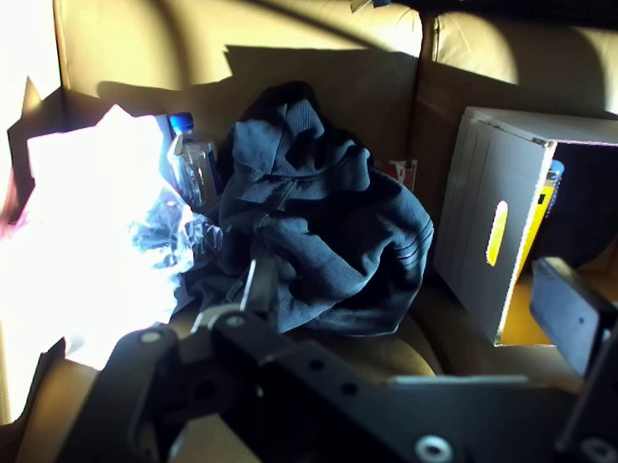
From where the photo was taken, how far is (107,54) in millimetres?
718

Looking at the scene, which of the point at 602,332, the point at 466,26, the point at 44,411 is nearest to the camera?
the point at 602,332

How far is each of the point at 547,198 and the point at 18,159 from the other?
2.632 feet

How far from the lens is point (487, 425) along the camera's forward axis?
0.09 meters

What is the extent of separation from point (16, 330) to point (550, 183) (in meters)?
0.82

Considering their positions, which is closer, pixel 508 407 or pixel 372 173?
pixel 508 407

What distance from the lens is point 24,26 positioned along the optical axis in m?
0.60

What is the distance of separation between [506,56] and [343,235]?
0.47m

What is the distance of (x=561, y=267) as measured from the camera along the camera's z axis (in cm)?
14.7

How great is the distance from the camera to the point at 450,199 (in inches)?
34.67

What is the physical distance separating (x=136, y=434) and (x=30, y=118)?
64.0 cm

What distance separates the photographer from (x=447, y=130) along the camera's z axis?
2.834ft

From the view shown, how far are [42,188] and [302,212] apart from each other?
32.2 centimetres

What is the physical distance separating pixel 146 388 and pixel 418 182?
863mm

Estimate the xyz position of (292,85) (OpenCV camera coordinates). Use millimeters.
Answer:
(-25, -225, 728)

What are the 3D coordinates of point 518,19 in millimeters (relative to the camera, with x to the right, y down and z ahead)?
(386, -392, 864)

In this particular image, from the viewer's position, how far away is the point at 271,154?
26.40 inches

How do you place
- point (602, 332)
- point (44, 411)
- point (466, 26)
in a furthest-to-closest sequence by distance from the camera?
point (466, 26) > point (44, 411) > point (602, 332)

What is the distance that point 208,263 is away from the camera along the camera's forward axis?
2.394ft

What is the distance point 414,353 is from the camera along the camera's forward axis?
729 mm

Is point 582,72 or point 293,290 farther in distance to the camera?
point 582,72

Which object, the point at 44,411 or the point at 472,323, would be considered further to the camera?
the point at 472,323

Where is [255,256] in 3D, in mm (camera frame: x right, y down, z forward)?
(-76, 35, 674)
